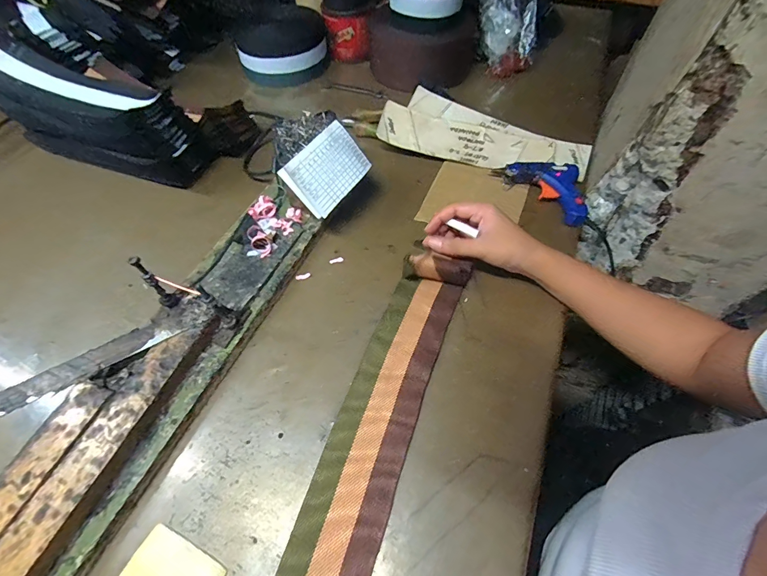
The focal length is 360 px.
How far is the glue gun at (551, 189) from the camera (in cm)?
51.7
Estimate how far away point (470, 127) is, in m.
0.550
